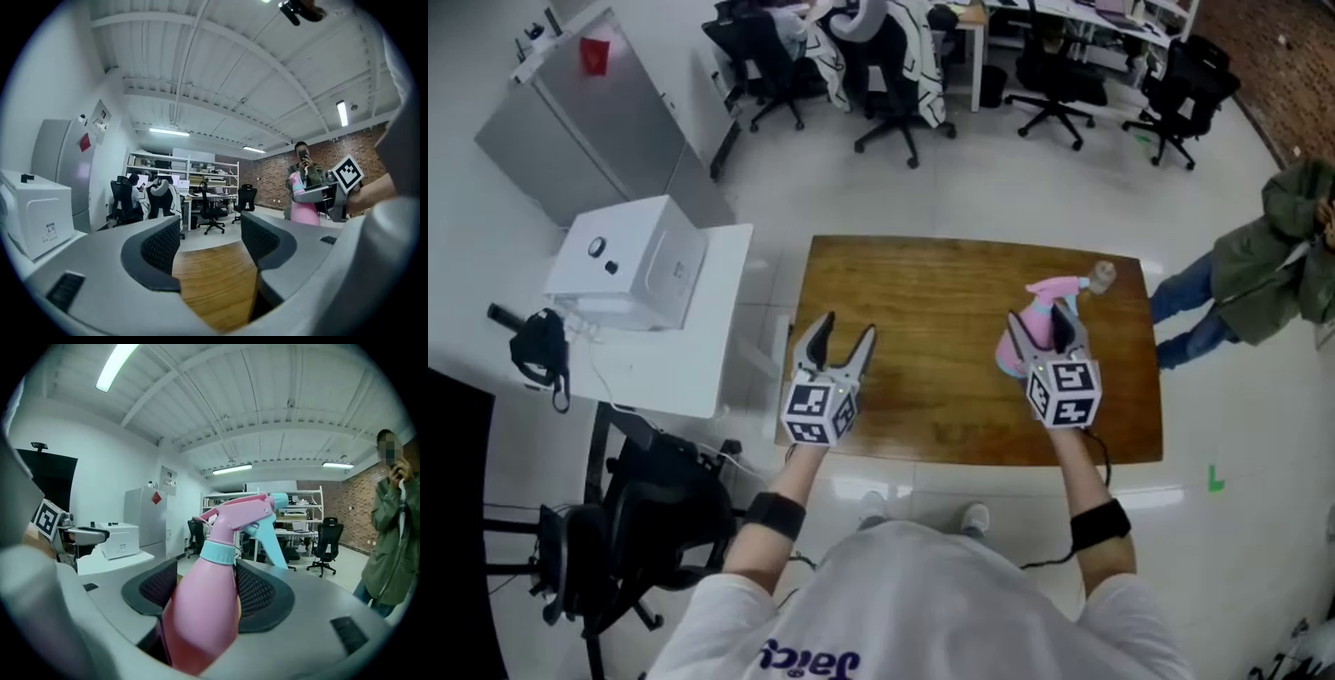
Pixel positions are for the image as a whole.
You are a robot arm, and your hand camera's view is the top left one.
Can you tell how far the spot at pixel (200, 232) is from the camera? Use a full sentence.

The camera depth at the spot at pixel (200, 232) is 1.89 metres.

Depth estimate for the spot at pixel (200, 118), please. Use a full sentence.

The camera's distance to the spot at pixel (200, 118) comes out to 2.72 metres.

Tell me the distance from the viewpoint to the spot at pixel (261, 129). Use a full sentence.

Along the camera's viewing axis, the spot at pixel (261, 129) is 2.69 metres out.

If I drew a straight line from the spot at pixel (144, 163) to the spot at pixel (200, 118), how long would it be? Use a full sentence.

The segment joining the spot at pixel (144, 163) and the spot at pixel (200, 118) has a length of 2.39 metres.

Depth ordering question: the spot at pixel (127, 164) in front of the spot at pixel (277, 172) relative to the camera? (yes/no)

Yes.

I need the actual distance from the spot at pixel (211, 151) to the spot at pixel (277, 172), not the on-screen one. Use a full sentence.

The distance from the spot at pixel (211, 151) to the spot at pixel (277, 172) is 3.07 metres.

